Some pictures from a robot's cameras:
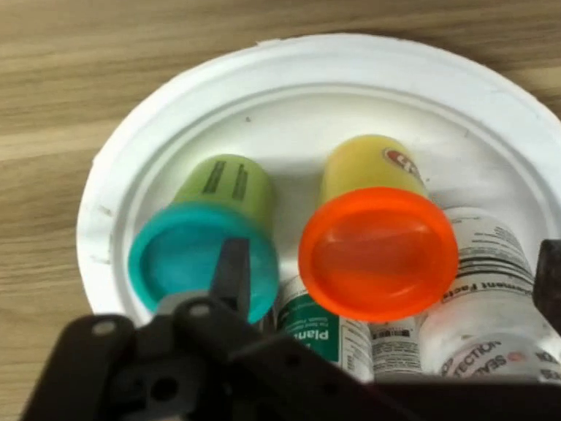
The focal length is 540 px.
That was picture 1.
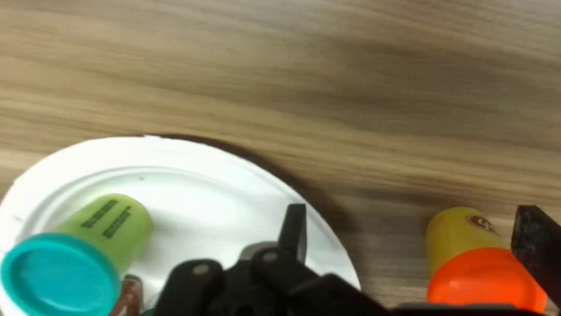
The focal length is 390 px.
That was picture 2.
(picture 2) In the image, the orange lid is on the right.
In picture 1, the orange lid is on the right.
